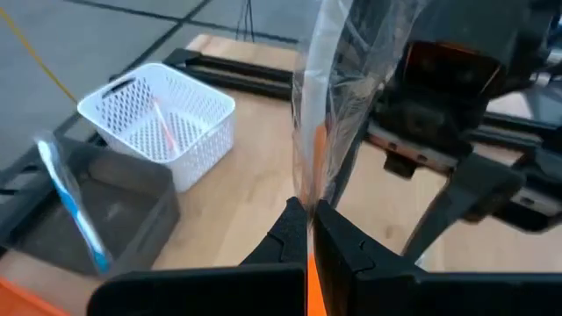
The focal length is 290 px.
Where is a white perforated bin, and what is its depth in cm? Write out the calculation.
Pixel: (196, 106)
Opposite edges: (110, 83), (222, 155)
Apparent size = √((222 − 110)² + (155 − 83)²) = 133 px
Physical size ≈ 20.3 cm
Depth = focal length × physical size ÷ apparent size = 290 × 20.3 ÷ 133 = 44.3 cm
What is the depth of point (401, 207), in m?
0.396
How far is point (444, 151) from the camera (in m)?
0.177
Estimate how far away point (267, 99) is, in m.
0.522
